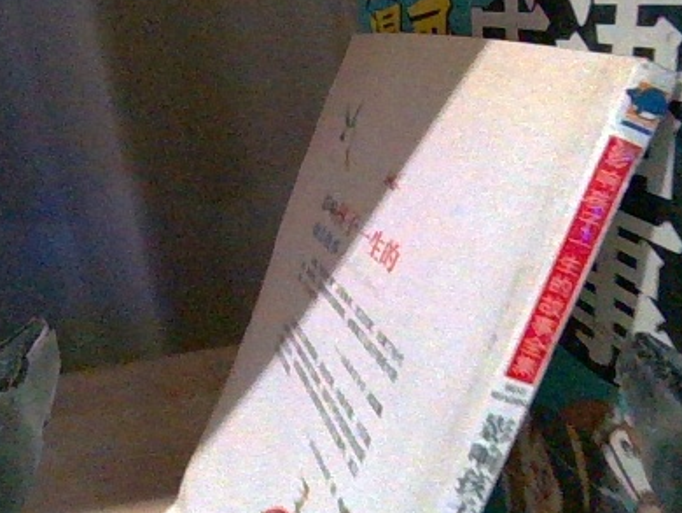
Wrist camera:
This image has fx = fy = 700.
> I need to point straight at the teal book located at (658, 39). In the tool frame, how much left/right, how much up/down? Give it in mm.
Right 61 millimetres, up 33 millimetres
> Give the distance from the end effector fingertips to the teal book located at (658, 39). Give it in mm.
83 millimetres
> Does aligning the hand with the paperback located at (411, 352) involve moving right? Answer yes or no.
Yes
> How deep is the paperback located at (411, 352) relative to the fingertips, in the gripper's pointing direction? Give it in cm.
4 centimetres
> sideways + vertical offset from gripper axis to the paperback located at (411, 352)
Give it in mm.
Right 22 millimetres, down 37 millimetres
